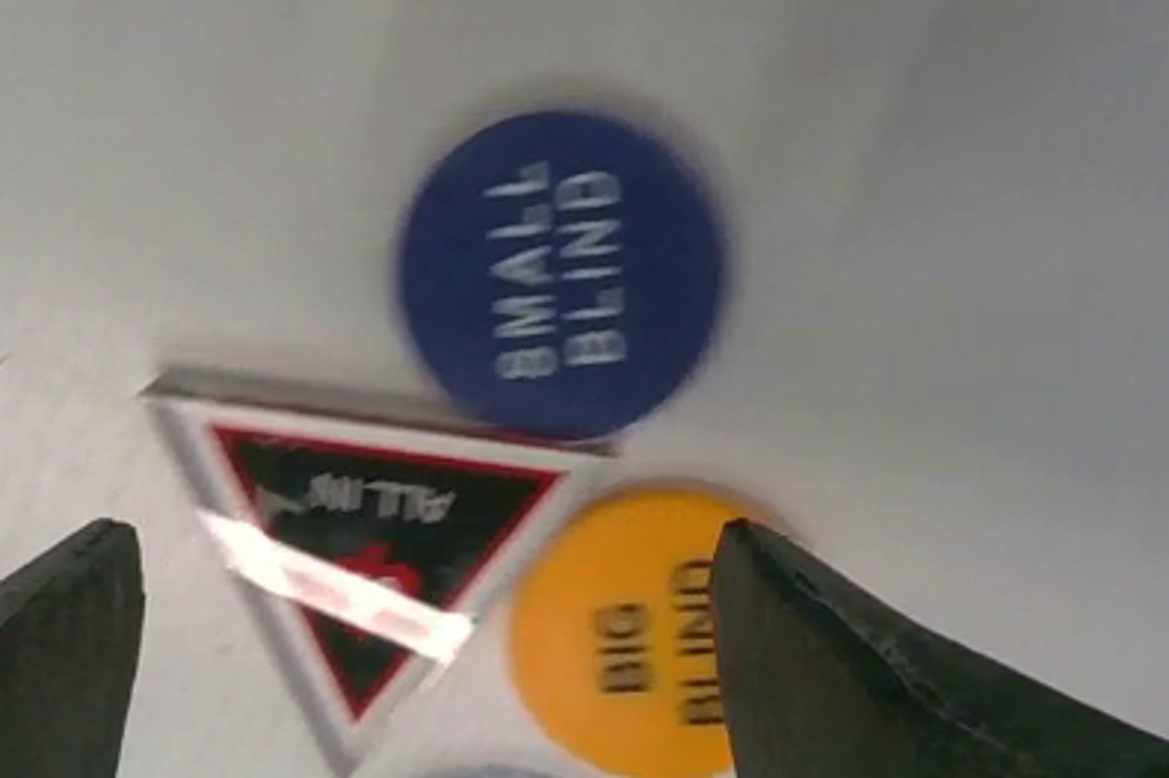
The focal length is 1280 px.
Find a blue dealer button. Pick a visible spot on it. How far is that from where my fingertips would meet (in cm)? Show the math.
Where the fingertips would meet: pixel (426, 545), depth ≈ 14.9 cm
Blue dealer button: pixel (563, 238), depth ≈ 18.1 cm
Forward = object depth − fingertip depth = 18.1 − 14.9 = 3.2 cm
Right of the fingertips ≈ 1.9 cm
Down from the fingertips ≈ -4.0 cm
Total distance = √(forward² + right² + down²) = √(3.2² + 1.9² + (-4.0)²) = 5.5 cm
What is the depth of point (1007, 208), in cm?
17.7
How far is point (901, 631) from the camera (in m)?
0.11
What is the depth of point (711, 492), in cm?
19.2
